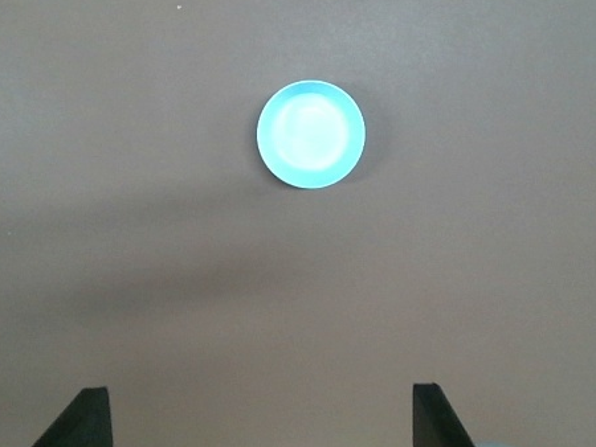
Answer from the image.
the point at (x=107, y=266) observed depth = 25.3 inches
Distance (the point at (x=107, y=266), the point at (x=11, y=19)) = 12.3 inches
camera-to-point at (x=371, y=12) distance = 22.8 inches
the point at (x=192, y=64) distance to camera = 23.3 inches
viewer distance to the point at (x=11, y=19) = 22.8 inches
